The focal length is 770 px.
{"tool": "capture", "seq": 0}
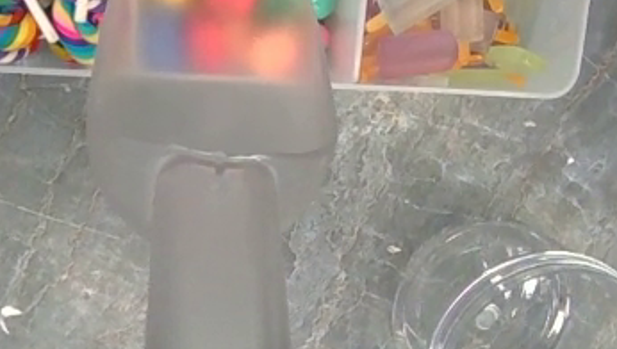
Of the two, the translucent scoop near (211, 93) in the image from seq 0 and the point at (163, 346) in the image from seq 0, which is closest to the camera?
The point at (163, 346) in the image from seq 0
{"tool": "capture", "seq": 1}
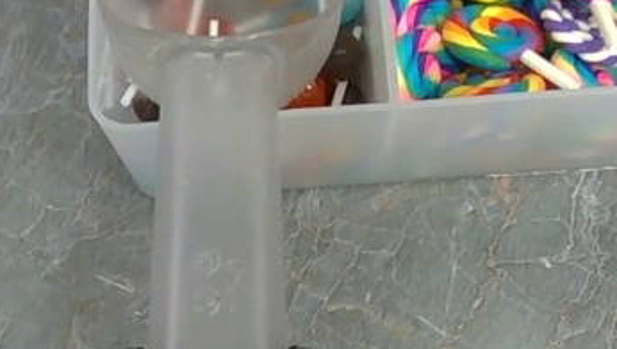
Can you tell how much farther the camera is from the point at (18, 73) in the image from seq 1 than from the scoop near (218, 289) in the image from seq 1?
115 millimeters
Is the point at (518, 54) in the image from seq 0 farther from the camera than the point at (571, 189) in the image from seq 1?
Yes
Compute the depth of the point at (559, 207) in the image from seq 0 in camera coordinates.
332 millimeters
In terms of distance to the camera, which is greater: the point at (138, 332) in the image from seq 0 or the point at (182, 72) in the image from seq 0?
The point at (138, 332) in the image from seq 0
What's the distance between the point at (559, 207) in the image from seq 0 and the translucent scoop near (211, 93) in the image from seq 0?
204 millimeters
